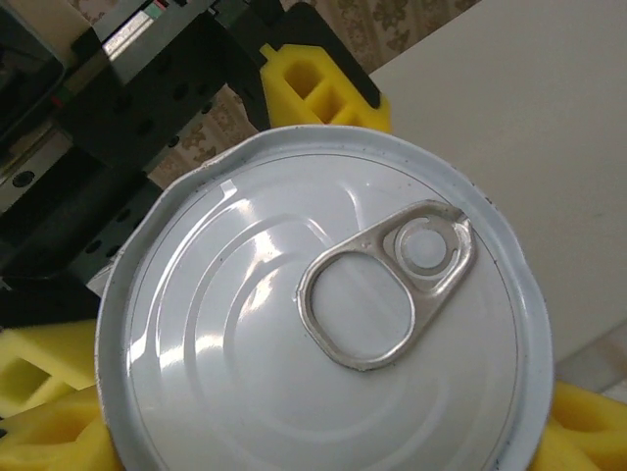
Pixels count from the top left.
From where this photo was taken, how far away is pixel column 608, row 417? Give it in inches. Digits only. 2.5
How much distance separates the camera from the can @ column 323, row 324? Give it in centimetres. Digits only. 6.5
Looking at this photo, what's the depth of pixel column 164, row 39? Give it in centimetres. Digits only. 10.5
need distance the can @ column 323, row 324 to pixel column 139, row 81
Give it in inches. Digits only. 3.4
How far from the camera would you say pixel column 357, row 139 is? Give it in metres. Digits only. 0.074
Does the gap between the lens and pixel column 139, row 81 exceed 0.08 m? yep
